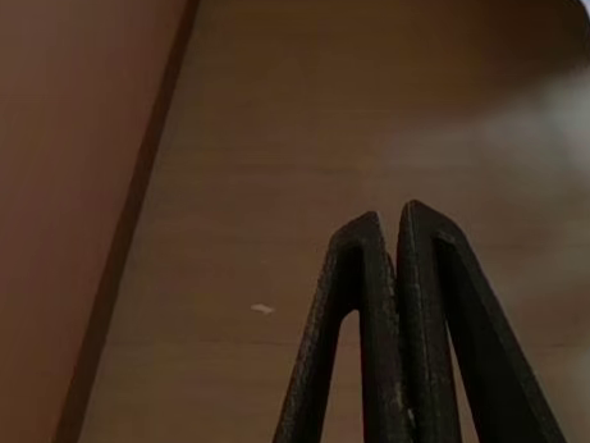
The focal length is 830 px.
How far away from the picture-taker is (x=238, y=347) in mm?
1087

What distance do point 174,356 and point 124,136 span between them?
1.241ft

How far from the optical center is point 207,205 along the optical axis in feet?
4.341

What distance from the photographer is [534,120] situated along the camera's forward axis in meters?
1.498

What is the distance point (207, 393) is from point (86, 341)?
17.3 cm

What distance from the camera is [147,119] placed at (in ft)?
4.662

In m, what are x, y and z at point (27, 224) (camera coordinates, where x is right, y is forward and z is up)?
(-0.283, 0.890, -0.004)

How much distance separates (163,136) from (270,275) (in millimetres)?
411

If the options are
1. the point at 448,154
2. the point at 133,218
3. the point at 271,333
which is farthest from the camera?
the point at 448,154

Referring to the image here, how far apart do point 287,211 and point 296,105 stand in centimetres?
31.7

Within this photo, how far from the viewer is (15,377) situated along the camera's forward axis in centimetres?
84.9

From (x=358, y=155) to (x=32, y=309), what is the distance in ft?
2.248

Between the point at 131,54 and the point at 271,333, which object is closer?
the point at 271,333

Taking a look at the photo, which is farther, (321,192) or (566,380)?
(321,192)

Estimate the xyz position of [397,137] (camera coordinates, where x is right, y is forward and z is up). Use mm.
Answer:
(179, 1464, 145)

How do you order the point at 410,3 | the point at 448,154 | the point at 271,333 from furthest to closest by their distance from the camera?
1. the point at 410,3
2. the point at 448,154
3. the point at 271,333

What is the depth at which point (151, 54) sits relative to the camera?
4.781 ft

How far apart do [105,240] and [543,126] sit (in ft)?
2.619

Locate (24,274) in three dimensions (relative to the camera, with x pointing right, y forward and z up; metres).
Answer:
(-0.284, 0.879, -0.057)

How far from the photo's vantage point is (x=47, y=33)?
0.962m

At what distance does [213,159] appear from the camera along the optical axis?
55.83 inches

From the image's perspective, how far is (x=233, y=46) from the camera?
68.48 inches
